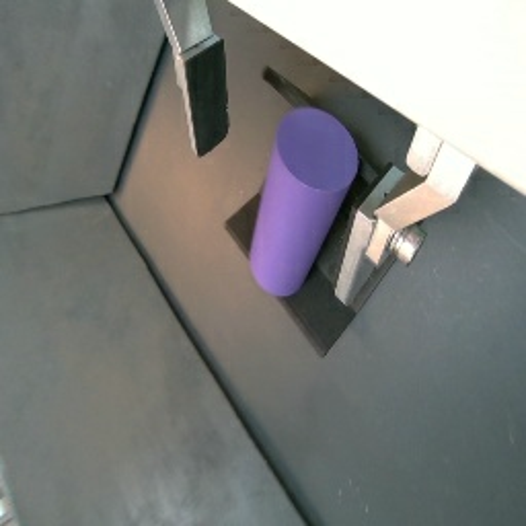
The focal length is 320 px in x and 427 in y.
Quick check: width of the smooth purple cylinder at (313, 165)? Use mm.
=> Roughly 45 mm.
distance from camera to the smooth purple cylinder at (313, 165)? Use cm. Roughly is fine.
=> The camera is 18 cm from the smooth purple cylinder at (313, 165).
